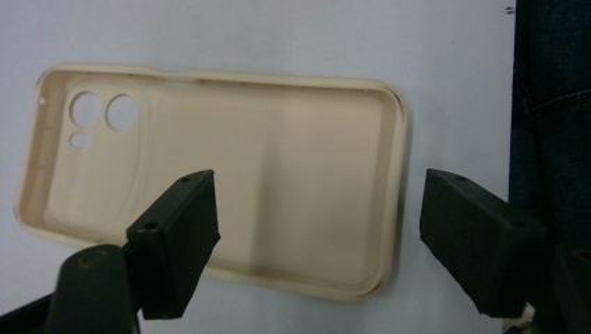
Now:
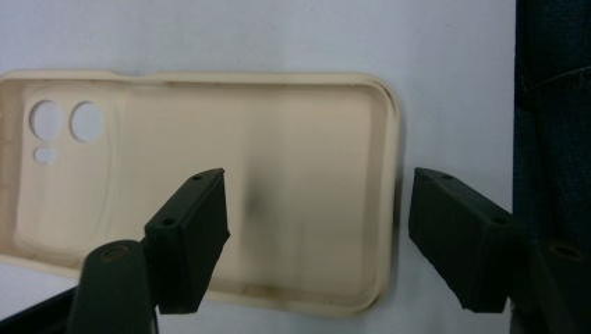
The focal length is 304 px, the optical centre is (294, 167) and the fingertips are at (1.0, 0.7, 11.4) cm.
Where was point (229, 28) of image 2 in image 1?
[256, 35]
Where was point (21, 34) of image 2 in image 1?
[71, 31]
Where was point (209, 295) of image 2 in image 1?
[222, 275]
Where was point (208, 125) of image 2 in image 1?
[231, 121]
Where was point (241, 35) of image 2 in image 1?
[267, 41]
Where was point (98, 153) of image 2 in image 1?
[129, 142]
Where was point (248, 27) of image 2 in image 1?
[273, 34]
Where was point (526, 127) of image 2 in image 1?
[527, 146]
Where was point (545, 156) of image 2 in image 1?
[544, 173]
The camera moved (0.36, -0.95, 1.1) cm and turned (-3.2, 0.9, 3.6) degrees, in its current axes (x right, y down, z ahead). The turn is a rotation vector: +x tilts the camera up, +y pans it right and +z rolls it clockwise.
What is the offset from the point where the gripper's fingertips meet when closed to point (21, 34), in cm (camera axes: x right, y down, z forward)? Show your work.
Same point in image 1: (71, 31)
Lens distortion: small
Without the rotation = (71, 31) rotated by (3.2, -0.9, -3.6) degrees = (49, 23)
Shift in x = 49 - 21 = 28 px
Pixels from centre = 49 - 294 = -245 px
Depth = (focal length · move right - pixels from centre · move ahead) / shift = (304 · 0.36 - (-245) · 1.1) / 28 = (109.44 - (-269.5)) / 28 = 378.94 / 28 = 13.5 cm
Right of the camera = (x - centre x) · depth / focal length = (21 - 294) · 13.5 / 304 = -12.1 cm
Down from the camera = (y - centre y) · depth / focal length = (34 - 167) · 13.5 / 304 = -5.9 cm
From the fingertips = (right, down, depth) - fingertips = (-12.1, -5.9, 13.5) - (1.0, 0.7, 11.4) = (-13.1, -6.6, 2.1) cm
Is that point where the fingertips would close? no
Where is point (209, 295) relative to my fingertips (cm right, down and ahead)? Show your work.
Same point in image 1: (222, 275)
Lens distortion: small
Without the rotation = (222, 275) rotated by (3.2, -0.9, -3.6) degrees = (225, 261)
Shift in y = 261 - 295 = -34 px
Pixels from centre = 261 - 167 = 94 px
Depth = (focal length · move down - pixels from centre · move ahead) / shift = (304 · (-0.95) - 94 · 1.1) / (-34) = (-288.8 - 103.4) / (-34) = -392.2 / (-34) = 11.5 cm
Right of the camera = (x - centre x) · depth / focal length = (209 - 294) · 11.5 / 304 = -3.2 cm
Down from the camera = (y - centre y) · depth / focal length = (295 - 167) · 11.5 / 304 = 4.8 cm
From the fingertips = (right, down, depth) - fingertips = (-3.2, 4.8, 11.5) - (1.0, 0.7, 11.4) = (-4.2, 4.1, 0.1) cm
Is that point where the fingertips would close? no
